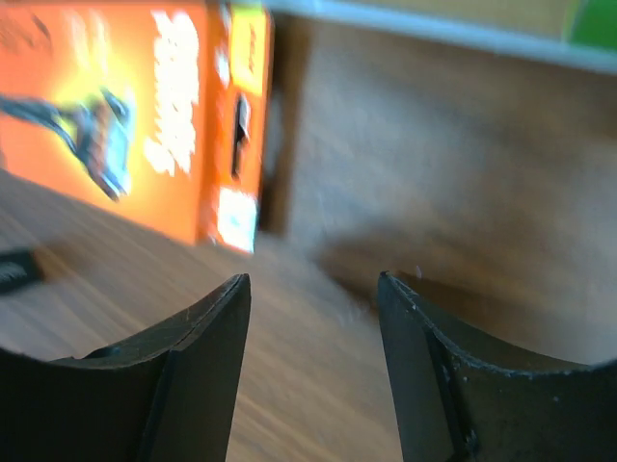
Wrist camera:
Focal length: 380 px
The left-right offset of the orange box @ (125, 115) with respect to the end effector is 8.9 centimetres to the left.
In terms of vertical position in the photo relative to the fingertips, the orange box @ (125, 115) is further up.
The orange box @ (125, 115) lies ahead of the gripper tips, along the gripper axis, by 7.6 centimetres.
